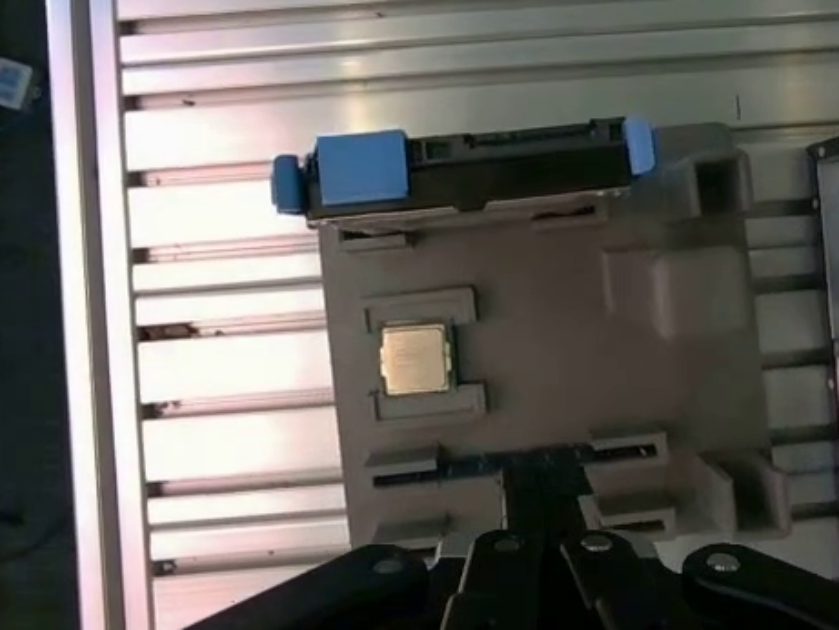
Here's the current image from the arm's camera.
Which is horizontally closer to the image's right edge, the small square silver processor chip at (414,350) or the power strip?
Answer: the small square silver processor chip
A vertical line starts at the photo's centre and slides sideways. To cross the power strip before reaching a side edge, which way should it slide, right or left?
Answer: left
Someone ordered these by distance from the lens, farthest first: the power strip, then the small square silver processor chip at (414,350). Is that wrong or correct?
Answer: correct
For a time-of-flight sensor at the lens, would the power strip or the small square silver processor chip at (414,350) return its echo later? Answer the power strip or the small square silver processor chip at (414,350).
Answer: the power strip
